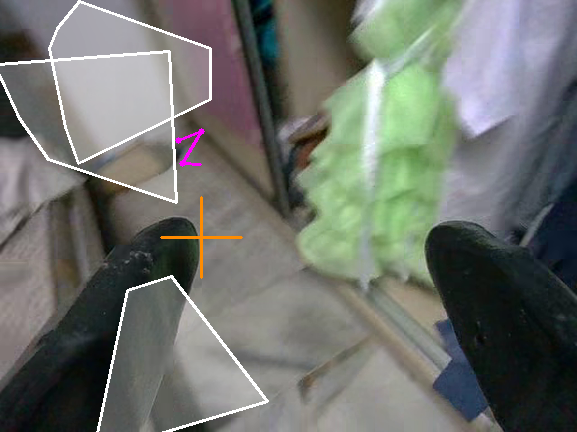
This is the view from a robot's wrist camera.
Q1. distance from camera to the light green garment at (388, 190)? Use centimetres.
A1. Depth: 68.2 cm.

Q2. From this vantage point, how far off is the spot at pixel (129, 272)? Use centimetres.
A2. Around 6.5 cm.

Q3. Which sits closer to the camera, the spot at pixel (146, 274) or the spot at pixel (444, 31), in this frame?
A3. The spot at pixel (146, 274) is nearer.

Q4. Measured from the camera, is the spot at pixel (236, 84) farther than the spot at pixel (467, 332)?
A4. Yes

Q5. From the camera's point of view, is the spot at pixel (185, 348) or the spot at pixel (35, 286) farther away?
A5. Farther: the spot at pixel (185, 348)

